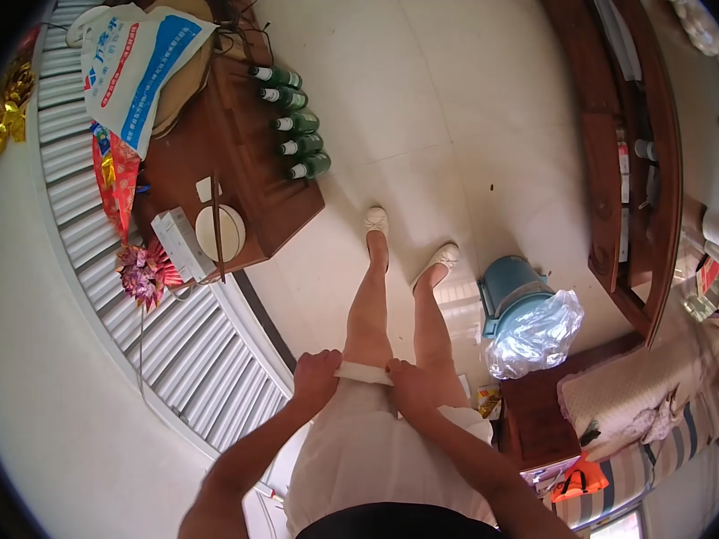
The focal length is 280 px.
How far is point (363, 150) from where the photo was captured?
33.86 inches

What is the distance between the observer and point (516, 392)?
1.065 meters

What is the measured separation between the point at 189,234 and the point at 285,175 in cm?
29.6

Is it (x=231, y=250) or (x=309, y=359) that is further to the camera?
(x=231, y=250)

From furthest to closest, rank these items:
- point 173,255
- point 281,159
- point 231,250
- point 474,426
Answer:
point 281,159
point 173,255
point 231,250
point 474,426

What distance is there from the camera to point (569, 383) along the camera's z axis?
0.929m

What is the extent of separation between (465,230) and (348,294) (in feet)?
1.716

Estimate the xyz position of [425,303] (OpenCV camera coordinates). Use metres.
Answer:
(0.212, 0.108, 0.865)

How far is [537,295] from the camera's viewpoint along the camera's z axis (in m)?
0.681

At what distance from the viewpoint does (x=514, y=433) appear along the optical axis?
88.9 centimetres

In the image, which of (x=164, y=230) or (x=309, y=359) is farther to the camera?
(x=164, y=230)

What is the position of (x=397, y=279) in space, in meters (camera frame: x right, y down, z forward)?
(0.146, 0.039, 1.048)

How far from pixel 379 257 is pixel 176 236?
63.1 centimetres

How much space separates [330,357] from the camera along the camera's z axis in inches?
18.79

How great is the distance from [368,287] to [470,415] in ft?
1.535

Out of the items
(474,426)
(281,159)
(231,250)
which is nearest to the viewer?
(474,426)

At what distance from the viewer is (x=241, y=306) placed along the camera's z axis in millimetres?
1102

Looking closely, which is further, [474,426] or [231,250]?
[231,250]

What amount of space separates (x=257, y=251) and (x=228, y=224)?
101 mm

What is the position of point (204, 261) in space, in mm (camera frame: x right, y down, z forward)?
(-392, -20, 617)

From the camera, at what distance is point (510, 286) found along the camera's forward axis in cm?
89.0

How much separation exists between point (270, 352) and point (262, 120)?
3.236 ft

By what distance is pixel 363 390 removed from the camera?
482mm
